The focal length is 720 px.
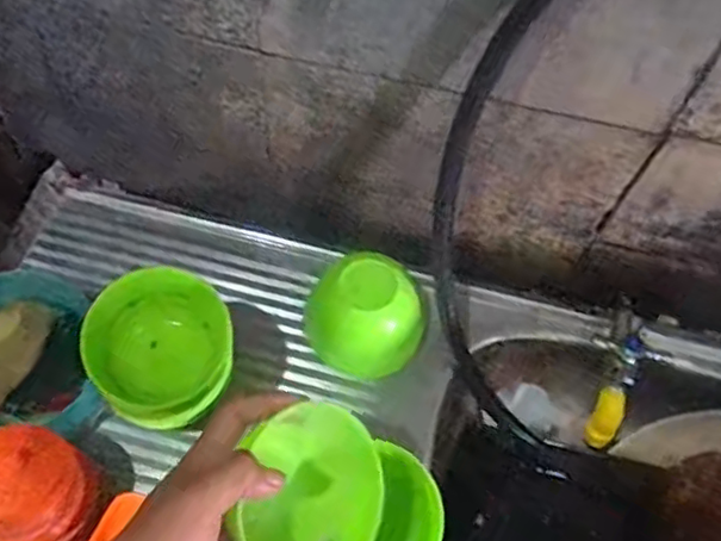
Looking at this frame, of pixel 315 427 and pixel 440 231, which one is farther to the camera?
pixel 440 231

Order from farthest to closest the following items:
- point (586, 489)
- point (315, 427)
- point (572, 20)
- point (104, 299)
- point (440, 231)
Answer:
1. point (586, 489)
2. point (440, 231)
3. point (104, 299)
4. point (315, 427)
5. point (572, 20)

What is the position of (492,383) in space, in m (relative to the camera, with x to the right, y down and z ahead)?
(0.141, 0.120, 0.774)

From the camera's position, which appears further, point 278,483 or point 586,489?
point 586,489

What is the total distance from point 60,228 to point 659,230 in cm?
57.7

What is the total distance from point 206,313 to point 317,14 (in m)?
0.259

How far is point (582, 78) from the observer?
0.488 m

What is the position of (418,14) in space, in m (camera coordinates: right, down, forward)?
(0.039, -0.171, 0.479)

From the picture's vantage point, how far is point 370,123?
1.897 feet

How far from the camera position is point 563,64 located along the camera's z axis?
1.578 ft

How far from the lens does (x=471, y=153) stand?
56.0 cm

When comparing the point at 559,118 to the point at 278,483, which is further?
the point at 559,118

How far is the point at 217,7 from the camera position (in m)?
0.507

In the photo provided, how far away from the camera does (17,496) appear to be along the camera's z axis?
1.647 ft

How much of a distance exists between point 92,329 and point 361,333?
23.1cm

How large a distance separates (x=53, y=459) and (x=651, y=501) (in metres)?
0.549

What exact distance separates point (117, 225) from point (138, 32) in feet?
0.848

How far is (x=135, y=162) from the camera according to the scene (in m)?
0.722

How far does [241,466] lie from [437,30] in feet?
1.014

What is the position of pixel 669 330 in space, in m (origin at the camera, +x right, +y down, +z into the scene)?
(0.305, 0.059, 0.726)

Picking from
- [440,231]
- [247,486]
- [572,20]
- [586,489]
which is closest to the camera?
[247,486]

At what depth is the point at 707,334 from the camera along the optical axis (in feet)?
2.366

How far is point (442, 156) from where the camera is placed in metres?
0.571
